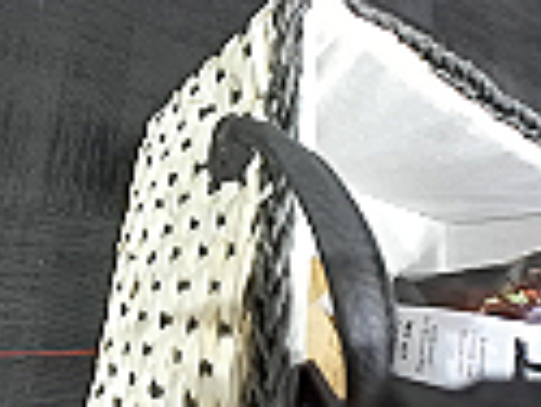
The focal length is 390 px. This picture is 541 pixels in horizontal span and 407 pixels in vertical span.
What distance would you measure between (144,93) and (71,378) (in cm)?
44.9

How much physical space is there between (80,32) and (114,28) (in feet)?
0.185

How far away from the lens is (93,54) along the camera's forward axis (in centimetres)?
60.3

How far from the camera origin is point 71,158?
562mm

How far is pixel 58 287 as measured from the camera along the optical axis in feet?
1.734

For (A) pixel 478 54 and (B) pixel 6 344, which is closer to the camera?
(B) pixel 6 344

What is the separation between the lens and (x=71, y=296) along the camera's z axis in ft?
1.758

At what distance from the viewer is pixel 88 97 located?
1.931 feet

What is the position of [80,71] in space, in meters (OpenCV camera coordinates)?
(-0.293, -0.203, 0.588)

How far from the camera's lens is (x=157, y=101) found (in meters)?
0.650

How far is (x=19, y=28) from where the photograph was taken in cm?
55.4

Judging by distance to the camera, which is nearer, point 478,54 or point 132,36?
point 132,36

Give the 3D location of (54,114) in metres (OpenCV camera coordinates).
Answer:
(-0.317, -0.130, 0.558)

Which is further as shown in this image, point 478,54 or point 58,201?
point 478,54

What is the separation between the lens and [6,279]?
496mm

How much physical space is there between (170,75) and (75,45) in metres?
0.153

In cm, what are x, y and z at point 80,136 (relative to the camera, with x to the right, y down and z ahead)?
(-28.6, -10.1, 57.3)

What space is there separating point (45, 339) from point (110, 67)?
0.421 meters

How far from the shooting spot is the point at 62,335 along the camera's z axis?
0.522 metres

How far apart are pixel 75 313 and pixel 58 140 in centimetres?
25.2

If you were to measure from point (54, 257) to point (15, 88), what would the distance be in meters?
0.246
